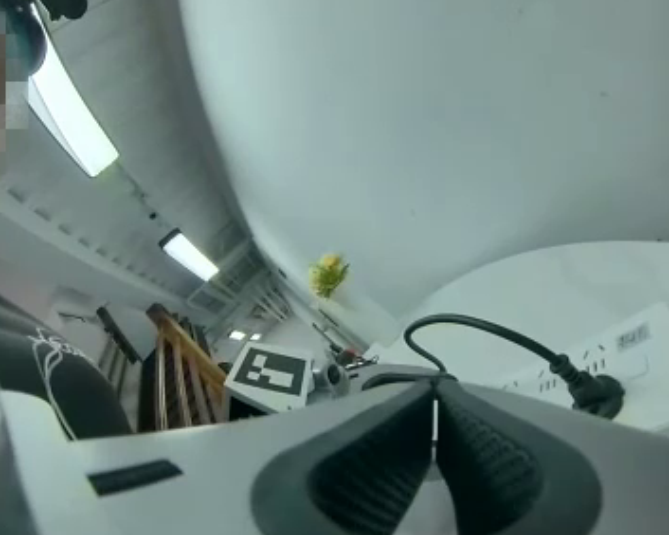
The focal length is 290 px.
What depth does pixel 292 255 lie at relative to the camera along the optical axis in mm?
2447

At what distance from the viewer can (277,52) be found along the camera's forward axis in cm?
65.1

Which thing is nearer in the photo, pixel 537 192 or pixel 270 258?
pixel 537 192

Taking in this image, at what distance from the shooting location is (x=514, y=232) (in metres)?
0.48

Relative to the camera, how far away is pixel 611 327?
16.8 centimetres

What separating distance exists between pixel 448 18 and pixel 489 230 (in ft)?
1.33

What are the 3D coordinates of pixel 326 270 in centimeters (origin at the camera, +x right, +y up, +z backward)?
(-2.4, -0.9, -89.2)

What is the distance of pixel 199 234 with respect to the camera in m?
3.45

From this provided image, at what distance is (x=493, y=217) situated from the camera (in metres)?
0.49

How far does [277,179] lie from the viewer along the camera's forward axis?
4.434 ft

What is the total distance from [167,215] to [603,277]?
321.8 cm

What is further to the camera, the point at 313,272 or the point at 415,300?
the point at 415,300

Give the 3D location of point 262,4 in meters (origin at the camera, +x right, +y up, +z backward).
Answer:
(-0.223, 0.616, -0.561)

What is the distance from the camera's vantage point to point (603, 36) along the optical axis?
156 mm

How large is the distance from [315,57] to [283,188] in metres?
0.85

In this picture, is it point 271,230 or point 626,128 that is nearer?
point 626,128

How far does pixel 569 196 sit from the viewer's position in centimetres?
32.5

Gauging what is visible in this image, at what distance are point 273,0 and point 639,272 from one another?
0.84 meters

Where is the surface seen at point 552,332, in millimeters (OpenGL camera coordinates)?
(224, -77, -242)

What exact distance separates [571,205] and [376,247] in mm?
745

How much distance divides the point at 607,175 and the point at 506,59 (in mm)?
214

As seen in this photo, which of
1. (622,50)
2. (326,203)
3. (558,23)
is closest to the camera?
(622,50)

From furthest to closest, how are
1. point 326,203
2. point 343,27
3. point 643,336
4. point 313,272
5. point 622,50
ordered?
point 326,203, point 313,272, point 343,27, point 622,50, point 643,336
